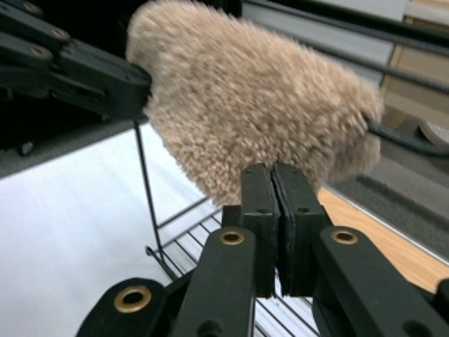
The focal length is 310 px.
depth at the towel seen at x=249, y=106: 135 mm
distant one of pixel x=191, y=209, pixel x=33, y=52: pixel x=191, y=209
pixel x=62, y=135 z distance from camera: 1627 mm
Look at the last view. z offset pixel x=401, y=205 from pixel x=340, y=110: 1140 mm
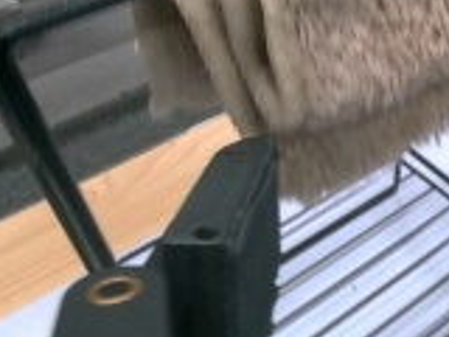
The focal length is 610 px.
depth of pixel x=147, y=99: 1524 mm
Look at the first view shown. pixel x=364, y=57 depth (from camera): 1238 mm
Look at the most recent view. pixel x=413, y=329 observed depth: 341 mm
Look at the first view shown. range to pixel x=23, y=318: 309 mm
